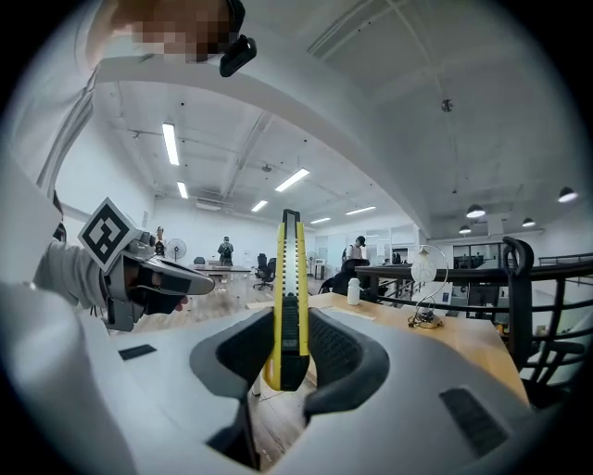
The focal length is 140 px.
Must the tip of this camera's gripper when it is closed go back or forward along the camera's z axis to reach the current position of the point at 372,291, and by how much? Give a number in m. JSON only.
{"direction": "forward", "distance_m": 0.926}

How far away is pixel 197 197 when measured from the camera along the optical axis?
14.320 feet

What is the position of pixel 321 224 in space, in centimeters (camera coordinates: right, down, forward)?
(126.7, -72.7, 649.5)

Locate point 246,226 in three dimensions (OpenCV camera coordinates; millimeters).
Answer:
(-2096, -548, 5868)

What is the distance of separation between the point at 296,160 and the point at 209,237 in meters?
4.29

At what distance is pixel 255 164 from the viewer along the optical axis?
355.9cm

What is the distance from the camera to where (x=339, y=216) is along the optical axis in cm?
613.2

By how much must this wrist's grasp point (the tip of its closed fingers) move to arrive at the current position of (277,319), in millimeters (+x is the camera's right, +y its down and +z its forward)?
(-6, 7, -10)

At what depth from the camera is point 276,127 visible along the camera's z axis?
2404 millimetres

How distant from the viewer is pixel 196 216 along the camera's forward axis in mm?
4843

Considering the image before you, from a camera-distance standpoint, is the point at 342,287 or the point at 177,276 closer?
the point at 177,276

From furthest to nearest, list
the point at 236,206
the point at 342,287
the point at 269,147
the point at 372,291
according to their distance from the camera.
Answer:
the point at 236,206, the point at 269,147, the point at 342,287, the point at 372,291

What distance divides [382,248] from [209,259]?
264.23 inches

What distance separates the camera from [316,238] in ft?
21.25

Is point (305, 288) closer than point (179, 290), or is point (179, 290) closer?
point (305, 288)

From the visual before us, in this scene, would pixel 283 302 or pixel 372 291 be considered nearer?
pixel 283 302

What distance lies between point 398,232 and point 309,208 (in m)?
3.97

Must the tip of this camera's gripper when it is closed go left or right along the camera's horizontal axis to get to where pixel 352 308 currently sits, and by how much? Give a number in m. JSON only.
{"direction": "right", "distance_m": 0.377}

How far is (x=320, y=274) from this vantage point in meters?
6.04

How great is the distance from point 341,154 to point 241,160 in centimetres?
276.8

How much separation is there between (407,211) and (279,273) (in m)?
3.79

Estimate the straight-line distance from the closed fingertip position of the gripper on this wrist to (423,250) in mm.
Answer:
824

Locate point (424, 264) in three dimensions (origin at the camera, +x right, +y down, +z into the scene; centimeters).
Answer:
(64.2, 12.6, 53.9)

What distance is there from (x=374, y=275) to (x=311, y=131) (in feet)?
4.42

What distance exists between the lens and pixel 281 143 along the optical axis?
2.85 metres

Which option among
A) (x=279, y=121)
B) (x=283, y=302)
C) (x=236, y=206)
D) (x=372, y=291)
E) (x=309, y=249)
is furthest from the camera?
(x=309, y=249)

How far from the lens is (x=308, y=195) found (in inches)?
211.56
